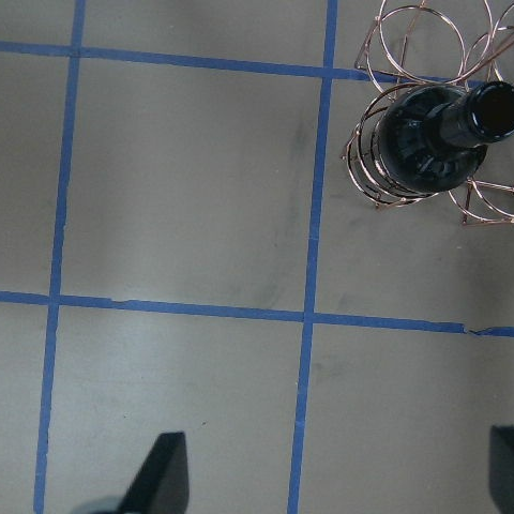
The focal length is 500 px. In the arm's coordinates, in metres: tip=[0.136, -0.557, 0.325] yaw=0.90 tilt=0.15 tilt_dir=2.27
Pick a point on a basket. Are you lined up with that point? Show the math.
Basket: pixel (456, 32)
Going straight down, the gripper lands at: (302, 334)
Offset right in the picture ~ 0.146 m
Offset up in the picture ~ 0.277 m
Picture right, in the arm's axes = (cos(yaw), sin(yaw)) = (cos(0.90), sin(0.90)) = (0.622, 0.783)
Picture up, in the arm's axes = (-sin(yaw), cos(yaw)) = (-0.783, 0.622)
Move = offset right * picture right + offset up * picture up = 0.146 * (0.622, 0.783) + 0.277 * (-0.783, 0.622) = (-0.126, 0.287) m
New position = tip + move = (0.136, -0.557) + (-0.126, 0.287) = (0.010, -0.270) m
Length of the move = sqrt((-0.126)**2 + 0.287**2) = 0.313 m
Lined up (within 0.02 m)? 0.313 >= 0.02, so no
